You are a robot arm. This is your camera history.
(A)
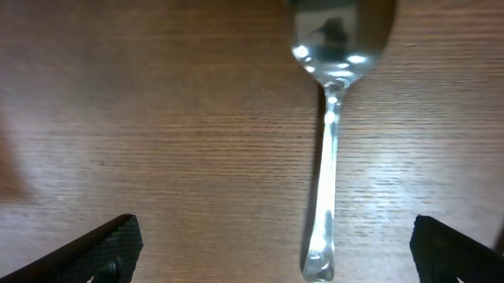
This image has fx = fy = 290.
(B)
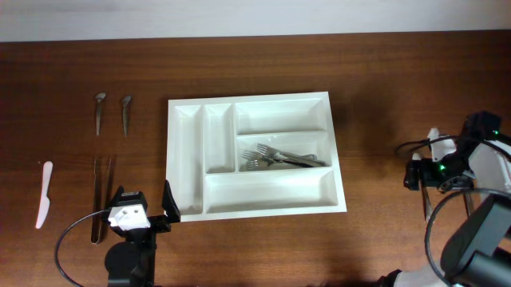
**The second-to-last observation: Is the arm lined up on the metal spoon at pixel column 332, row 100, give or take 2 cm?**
no

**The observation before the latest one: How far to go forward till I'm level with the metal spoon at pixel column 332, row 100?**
4.5 cm

